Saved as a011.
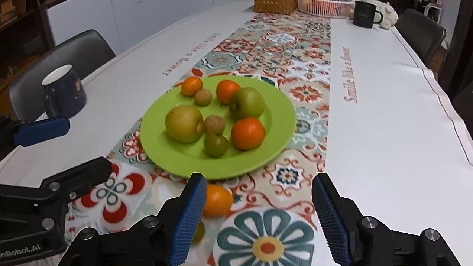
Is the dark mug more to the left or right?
left
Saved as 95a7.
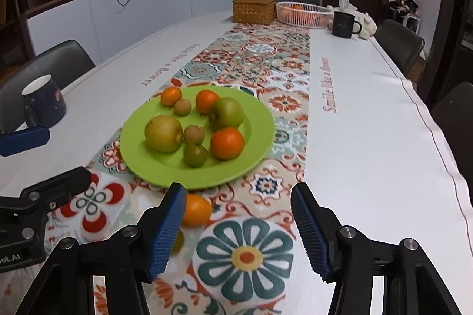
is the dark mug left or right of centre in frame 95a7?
left
